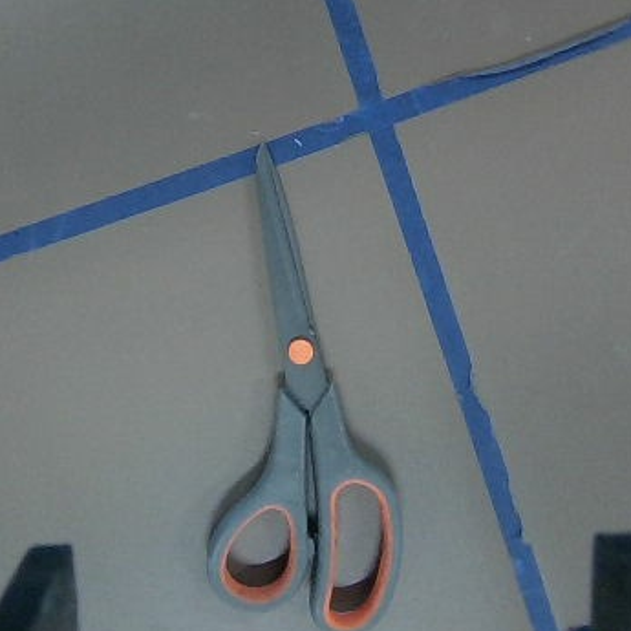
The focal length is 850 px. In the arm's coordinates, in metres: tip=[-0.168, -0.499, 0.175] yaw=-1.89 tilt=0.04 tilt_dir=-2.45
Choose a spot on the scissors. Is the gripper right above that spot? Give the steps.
Scissors: at (311, 465)
Spot straight below the gripper: (284, 342)
Offset right in the image: about 0.010 m
Offset up in the image: about -0.052 m
Image right, in the arm's axes = (cos(yaw), sin(yaw)) = (cos(-1.89), sin(-1.89)) = (-0.314, -0.949)
Image up, in the arm's axes = (-sin(yaw), cos(yaw)) = (0.949, -0.314)
Move = offset right * image right + offset up * image up = 0.010 * (-0.314, -0.949) + (-0.052) * (0.949, -0.314) = (-0.052, 0.007) m
New position = tip + move = (-0.168, -0.499) + (-0.052, 0.007) = (-0.220, -0.492) m
Length of the move = sqrt((-0.052)^2 + 0.007^2) = 0.052 m
Lined up (within 0.02 m)? 0.052 >= 0.02, so no
